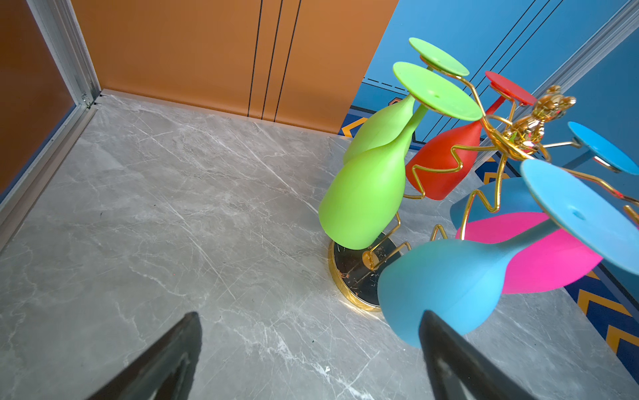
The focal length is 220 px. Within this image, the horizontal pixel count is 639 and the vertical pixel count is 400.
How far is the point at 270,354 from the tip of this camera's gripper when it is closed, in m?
0.26

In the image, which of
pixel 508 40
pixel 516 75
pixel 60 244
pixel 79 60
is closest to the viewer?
pixel 60 244

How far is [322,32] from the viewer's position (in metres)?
0.50

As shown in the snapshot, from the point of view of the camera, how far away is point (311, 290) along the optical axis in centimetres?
36.8

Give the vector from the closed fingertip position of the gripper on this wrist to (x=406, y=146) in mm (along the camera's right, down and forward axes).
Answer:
(87, -93, 109)

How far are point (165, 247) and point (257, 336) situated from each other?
0.18 meters

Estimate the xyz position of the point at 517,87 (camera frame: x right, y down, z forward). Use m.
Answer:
(0.269, -0.133, 0.293)

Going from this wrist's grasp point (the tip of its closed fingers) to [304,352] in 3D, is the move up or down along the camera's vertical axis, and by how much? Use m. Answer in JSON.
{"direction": "down", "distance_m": 0.153}

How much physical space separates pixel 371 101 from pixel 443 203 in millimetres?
342

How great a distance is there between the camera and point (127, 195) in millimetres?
363

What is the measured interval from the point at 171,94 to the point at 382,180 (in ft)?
1.85

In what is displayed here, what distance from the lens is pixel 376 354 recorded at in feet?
1.12

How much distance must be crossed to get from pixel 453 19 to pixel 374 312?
2.065ft

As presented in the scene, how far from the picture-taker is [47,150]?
38.3 cm

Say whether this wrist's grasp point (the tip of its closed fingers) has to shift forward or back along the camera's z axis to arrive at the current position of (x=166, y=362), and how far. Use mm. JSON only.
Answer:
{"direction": "back", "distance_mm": 24}

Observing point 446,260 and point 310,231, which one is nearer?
point 446,260

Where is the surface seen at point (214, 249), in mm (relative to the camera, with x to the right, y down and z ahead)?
(-155, 79, 356)

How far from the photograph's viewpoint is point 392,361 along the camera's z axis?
0.34 m

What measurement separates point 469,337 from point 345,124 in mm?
560

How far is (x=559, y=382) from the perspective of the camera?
41.9 cm

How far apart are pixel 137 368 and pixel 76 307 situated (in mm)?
315

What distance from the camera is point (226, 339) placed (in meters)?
0.29

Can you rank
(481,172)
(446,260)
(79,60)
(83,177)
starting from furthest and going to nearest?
(481,172) > (79,60) > (83,177) > (446,260)

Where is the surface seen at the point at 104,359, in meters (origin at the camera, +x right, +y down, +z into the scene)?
(-0.230, 0.169, 0.248)

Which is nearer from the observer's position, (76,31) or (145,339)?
(145,339)

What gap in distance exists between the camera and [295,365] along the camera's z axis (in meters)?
0.30

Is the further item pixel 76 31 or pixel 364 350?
pixel 76 31
